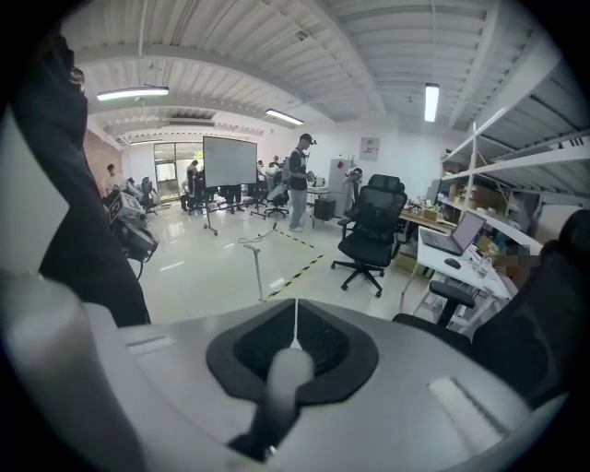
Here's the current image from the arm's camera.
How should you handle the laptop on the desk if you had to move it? Close its lid gently, then support it from underneath and keep it level.
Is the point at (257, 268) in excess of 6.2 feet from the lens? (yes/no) no
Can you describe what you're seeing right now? I see a bright workshop-like office with a white corrugated ceiling, several people, a whiteboard on a stand, black office chairs, and a desk with a laptop, with part of a gripper in the foreground.
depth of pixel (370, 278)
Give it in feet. 4.5 feet
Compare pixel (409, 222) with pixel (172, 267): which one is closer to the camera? pixel (172, 267)
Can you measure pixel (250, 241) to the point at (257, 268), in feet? 5.1 feet
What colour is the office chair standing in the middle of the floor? The office chair is black.
